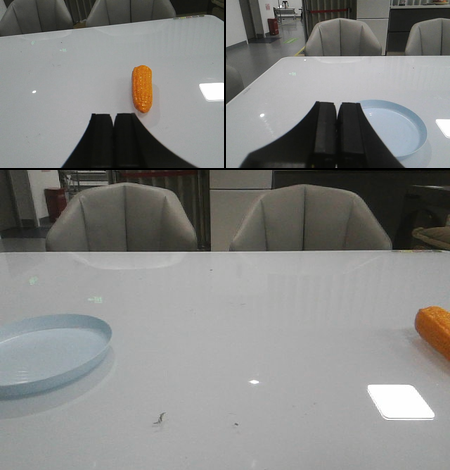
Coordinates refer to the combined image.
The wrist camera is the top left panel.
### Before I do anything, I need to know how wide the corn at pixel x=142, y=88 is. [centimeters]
That'd be about 4 cm.

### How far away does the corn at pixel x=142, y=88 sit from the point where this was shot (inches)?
13 in, roughly.

